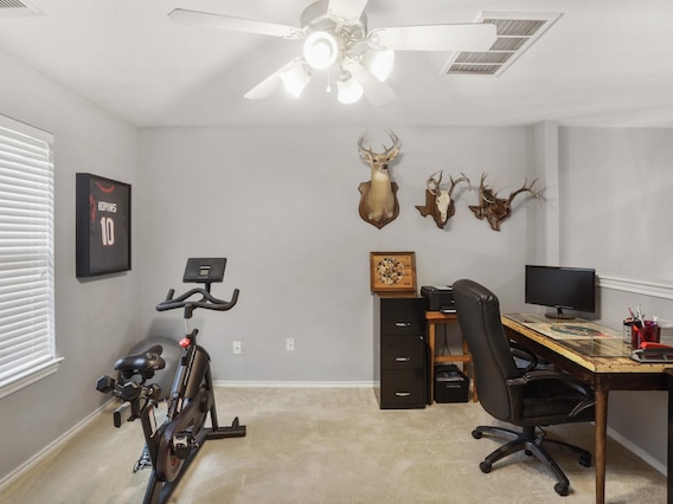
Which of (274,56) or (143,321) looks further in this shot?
(143,321)

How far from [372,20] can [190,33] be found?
0.95m

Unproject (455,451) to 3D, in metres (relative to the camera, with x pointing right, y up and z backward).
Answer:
(0.78, -1.30, -2.51)

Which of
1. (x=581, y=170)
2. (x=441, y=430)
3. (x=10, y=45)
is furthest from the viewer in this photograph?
(x=581, y=170)

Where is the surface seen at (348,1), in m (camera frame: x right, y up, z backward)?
(0.04, 0.86, -1.34)

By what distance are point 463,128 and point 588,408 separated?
101 inches

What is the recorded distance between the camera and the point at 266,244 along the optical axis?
3.70 meters

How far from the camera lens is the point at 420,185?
3669 millimetres

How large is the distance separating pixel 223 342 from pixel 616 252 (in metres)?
3.84

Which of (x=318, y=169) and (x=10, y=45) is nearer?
(x=10, y=45)

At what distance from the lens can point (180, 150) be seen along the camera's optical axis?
12.2 feet

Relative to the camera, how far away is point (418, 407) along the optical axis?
3169mm

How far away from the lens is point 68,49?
2.24 m

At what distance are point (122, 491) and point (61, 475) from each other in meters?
0.48

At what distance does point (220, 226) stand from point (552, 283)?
2922 mm

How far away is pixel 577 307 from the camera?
2827 mm

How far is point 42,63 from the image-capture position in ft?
7.89

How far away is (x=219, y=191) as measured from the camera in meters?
3.70

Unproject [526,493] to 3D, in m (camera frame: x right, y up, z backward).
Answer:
(1.04, -1.32, -2.09)

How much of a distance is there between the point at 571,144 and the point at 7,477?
4883 millimetres

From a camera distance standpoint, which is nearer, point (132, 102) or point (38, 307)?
point (38, 307)

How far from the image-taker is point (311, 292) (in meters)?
3.70

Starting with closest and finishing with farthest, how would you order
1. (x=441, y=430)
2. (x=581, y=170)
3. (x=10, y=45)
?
(x=10, y=45) < (x=441, y=430) < (x=581, y=170)
